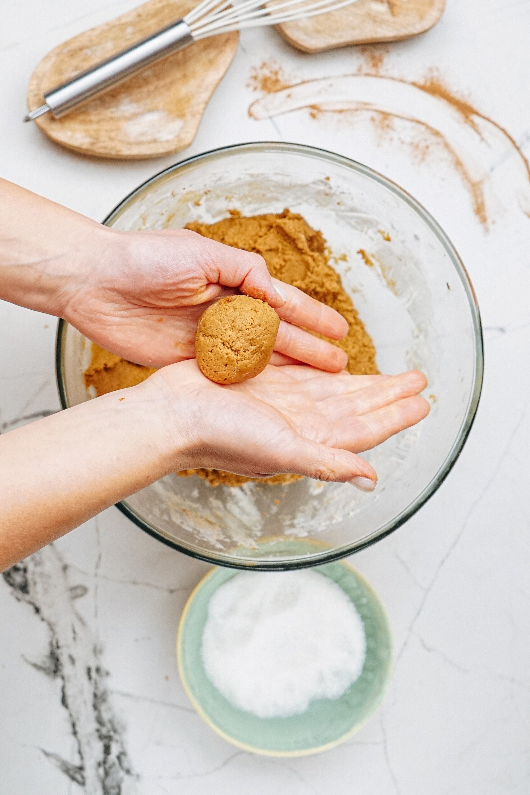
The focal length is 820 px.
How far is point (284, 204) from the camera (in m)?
0.588
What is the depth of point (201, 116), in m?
0.578
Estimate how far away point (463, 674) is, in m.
0.609
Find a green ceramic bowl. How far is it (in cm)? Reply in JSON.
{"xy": [320, 711], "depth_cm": 58.4}
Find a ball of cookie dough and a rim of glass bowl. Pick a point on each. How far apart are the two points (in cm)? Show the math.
Ball of cookie dough: pixel (235, 338), depth ≈ 48.2 cm
Rim of glass bowl: pixel (469, 409), depth ≈ 52.9 cm
Difference in the image plane ≈ 15.4 cm
Depth difference = 52.9 − 48.2 = 4.7 cm
Distance = √(difference in the image plane² + depth difference²) = √(15.4² + 4.7²) = 16.1 cm
